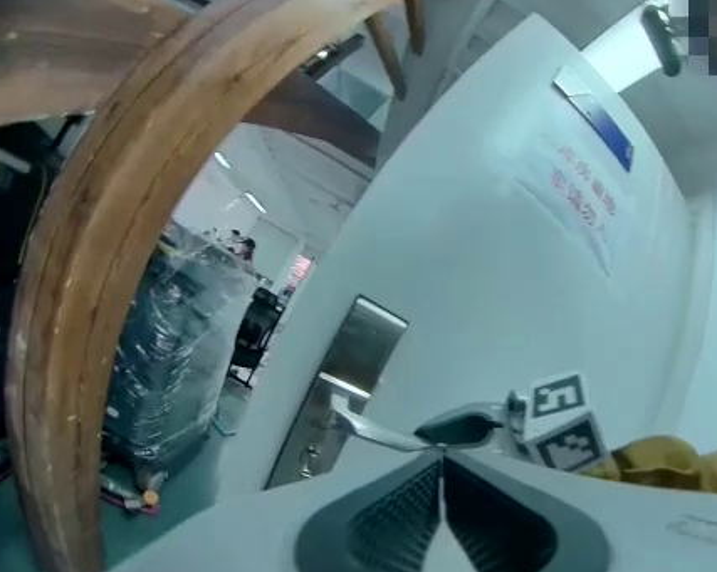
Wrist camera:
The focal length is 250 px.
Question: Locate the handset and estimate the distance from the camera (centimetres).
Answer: The camera can't see the handset from here.

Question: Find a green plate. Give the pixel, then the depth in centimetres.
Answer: There isn't a green plate in this view.

Question: Give the pixel coordinates of the lock plate.
Answer: [345, 349]

Question: What's the depth of the spot at pixel [496, 314] in this frame?
Answer: Around 31.7 cm.

